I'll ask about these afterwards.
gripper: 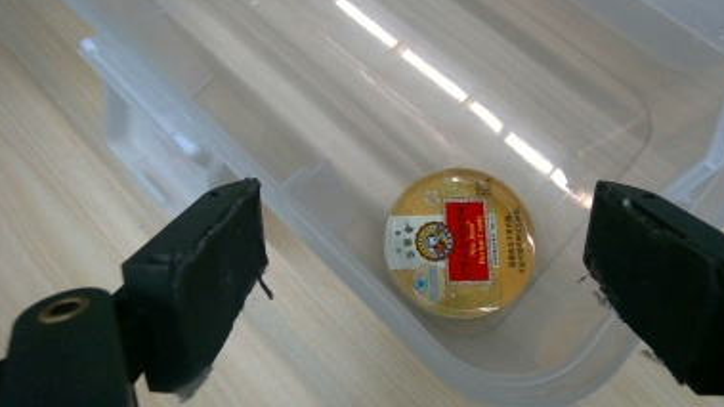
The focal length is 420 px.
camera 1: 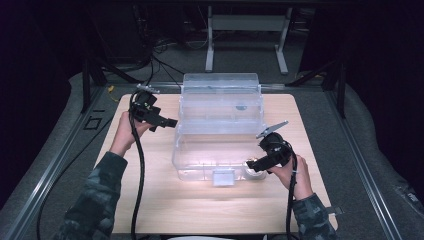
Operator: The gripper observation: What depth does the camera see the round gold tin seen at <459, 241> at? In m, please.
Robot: Relative to the camera, the round gold tin seen at <459, 241> sits at a depth of 0.188 metres.
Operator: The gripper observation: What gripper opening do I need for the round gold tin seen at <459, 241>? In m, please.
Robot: To grasp the round gold tin seen at <459, 241>, the gripper must open about 0.067 metres.
